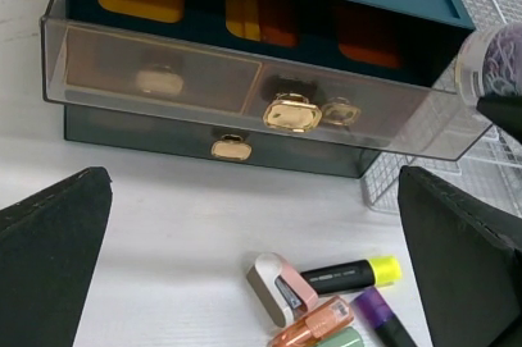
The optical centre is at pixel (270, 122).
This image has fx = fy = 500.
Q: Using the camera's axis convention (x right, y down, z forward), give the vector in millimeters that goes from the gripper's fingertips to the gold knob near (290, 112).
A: (19, -23, 187)
